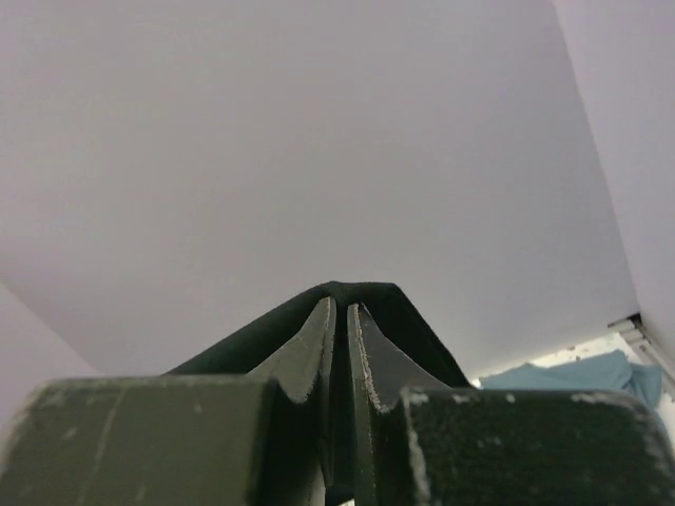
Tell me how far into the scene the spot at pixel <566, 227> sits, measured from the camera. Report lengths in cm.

76.5 cm

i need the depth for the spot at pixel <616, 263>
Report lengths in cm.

79.5 cm

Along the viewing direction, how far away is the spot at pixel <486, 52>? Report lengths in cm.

63.1 cm

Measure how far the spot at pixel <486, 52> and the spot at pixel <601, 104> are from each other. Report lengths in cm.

18.8 cm

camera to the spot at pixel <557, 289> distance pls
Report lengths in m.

0.829 m

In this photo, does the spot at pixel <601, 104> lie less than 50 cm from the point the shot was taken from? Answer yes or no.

no

